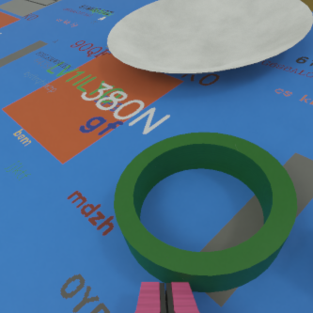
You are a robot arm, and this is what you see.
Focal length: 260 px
Side offset from my fingertips to the plate at [209, 30], in cm?
Answer:
right: 6.7 centimetres
fingertips to the roll of tape at [226, 161], full move in tool frame pls
[cm]
Answer:
right: 4.4 centimetres, then up: 4.2 centimetres, then forward: 7.3 centimetres
What is the up/down distance the TCP must travel in the tool frame to align with the plate at [209, 30], in cm?
Answer:
up: 13.6 centimetres
